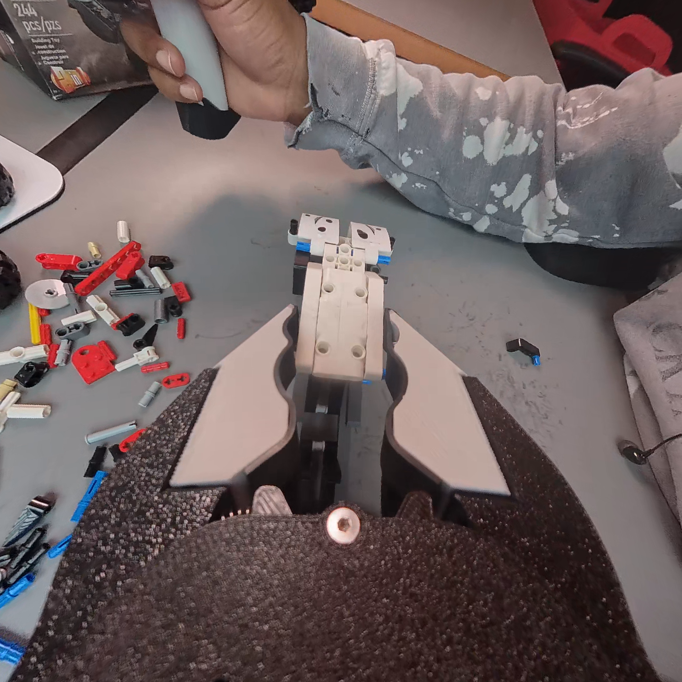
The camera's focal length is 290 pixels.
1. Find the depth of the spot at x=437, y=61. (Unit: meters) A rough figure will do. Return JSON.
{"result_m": 0.48}
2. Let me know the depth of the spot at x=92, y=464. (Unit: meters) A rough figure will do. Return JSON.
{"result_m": 0.16}
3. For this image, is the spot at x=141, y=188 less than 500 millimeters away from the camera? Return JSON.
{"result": true}
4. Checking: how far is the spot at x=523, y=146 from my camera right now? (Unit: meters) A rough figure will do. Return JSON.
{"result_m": 0.25}
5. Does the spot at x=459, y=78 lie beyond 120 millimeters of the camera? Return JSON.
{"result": true}
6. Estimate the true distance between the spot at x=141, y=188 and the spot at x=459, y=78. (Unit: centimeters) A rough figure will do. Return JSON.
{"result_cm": 29}
